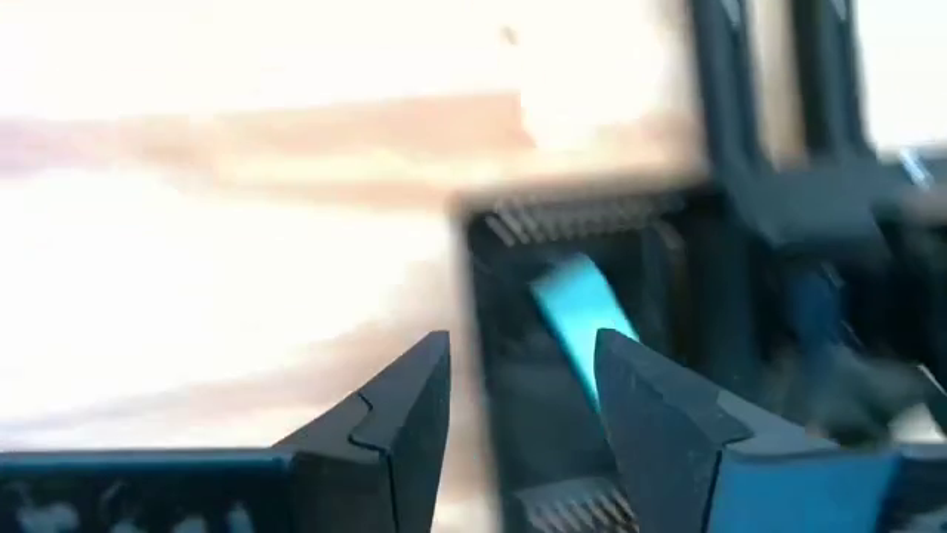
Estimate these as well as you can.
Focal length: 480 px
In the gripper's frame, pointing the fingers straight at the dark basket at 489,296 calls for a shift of 0.8 centimetres left and 4.0 centimetres down.
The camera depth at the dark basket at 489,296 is 23.5 centimetres.
